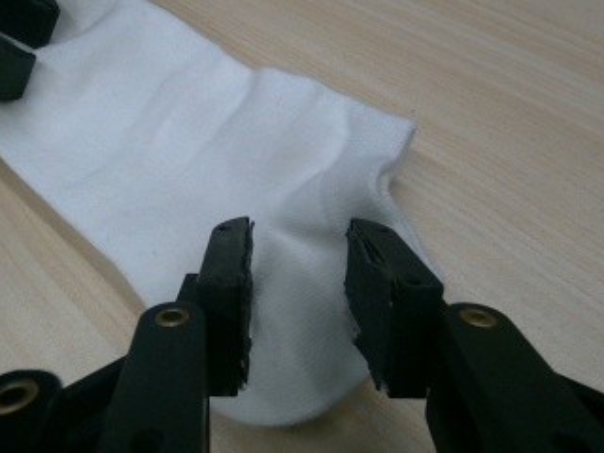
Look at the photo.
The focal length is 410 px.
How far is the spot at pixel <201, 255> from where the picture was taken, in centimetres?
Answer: 10.2 cm
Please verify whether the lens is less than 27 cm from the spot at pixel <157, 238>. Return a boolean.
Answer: True
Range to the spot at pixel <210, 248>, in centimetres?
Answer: 8.0 cm
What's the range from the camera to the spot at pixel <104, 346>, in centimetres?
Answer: 11.1 cm
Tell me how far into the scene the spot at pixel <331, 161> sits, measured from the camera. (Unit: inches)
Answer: 4.4 in
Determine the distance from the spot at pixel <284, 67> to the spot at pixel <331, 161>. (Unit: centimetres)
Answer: 6.2 cm
